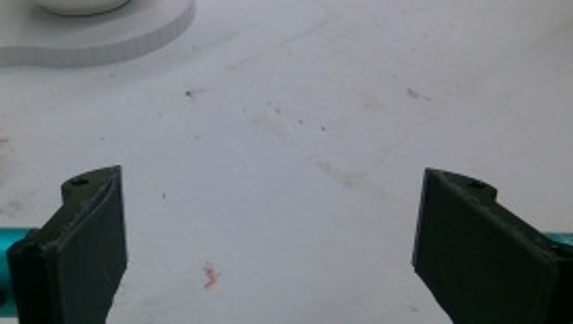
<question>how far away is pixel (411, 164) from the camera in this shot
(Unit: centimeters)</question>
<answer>~26.5 cm</answer>
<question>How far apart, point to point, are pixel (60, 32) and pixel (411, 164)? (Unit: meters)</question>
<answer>~0.253 m</answer>
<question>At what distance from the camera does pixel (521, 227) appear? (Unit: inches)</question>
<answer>~3.3 in</answer>
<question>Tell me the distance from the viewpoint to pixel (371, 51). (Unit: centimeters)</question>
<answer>~35.3 cm</answer>
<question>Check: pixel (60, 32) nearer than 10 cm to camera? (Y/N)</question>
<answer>N</answer>
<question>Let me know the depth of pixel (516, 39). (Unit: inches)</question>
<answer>~15.2 in</answer>
